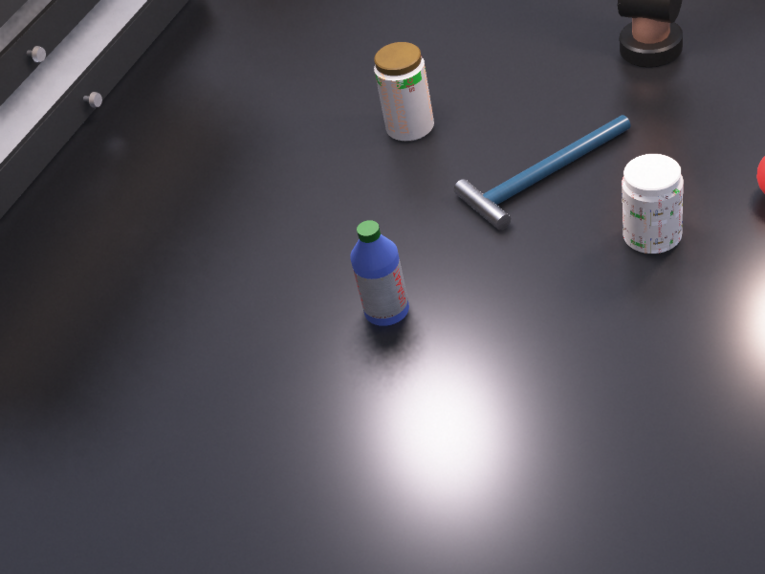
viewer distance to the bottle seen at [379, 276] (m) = 1.6
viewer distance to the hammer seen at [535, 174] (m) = 1.8
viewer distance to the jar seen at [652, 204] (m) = 1.6
